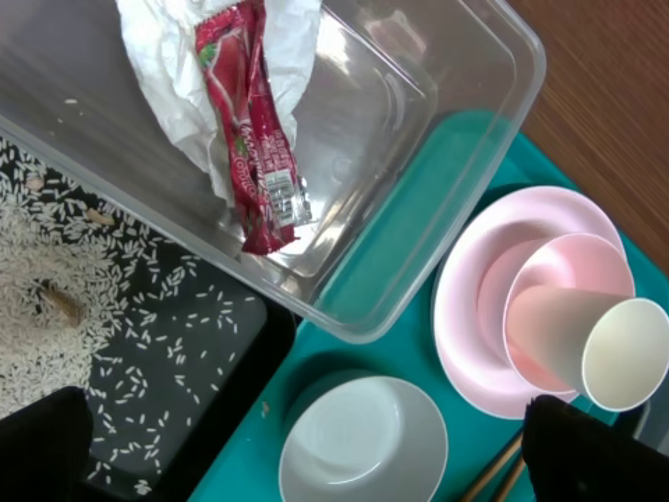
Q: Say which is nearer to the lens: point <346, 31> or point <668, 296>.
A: point <346, 31>
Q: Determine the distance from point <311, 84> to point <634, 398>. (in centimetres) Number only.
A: 29.9
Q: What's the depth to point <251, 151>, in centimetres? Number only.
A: 24.5
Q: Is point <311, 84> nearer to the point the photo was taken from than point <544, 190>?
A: Yep
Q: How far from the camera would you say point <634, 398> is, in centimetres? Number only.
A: 30.8
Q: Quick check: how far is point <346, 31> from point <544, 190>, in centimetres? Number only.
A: 19.5
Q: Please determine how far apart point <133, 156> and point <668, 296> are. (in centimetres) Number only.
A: 45.8
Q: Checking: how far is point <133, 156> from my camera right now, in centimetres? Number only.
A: 27.3
